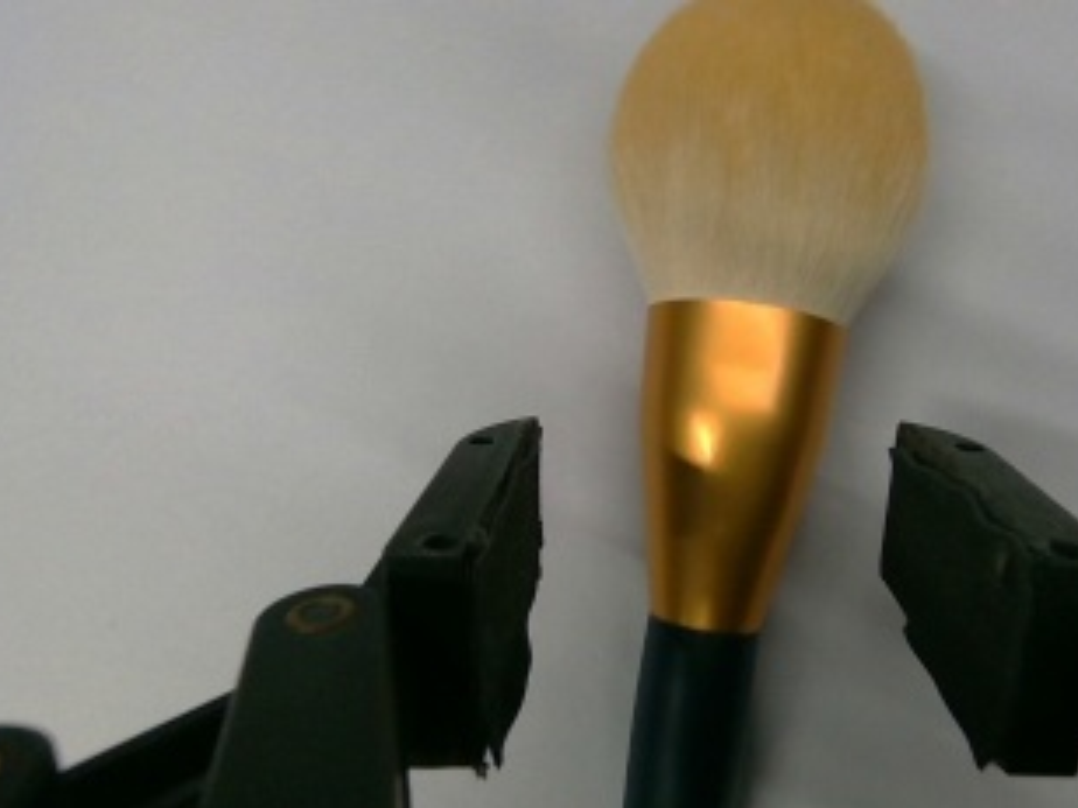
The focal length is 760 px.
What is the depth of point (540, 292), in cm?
13.2
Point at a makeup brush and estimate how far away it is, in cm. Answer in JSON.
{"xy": [768, 141], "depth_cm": 10.4}
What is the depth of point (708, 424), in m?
0.106
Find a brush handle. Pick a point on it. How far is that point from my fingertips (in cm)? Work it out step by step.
Where the fingertips would meet: at (699, 478), depth ≈ 11.2 cm
Brush handle: at (684, 767), depth ≈ 9.4 cm
Ahead = object depth - fingertip depth = 9.4 - 11.2 = -1.8 cm
Right of the fingertips ≈ -0.3 cm
Down from the fingertips ≈ 3.5 cm
Distance = √(ahead² + right² + down²) = √((-1.8)² + (-0.3)² + 3.5²) = 3.9 cm
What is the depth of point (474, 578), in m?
0.066
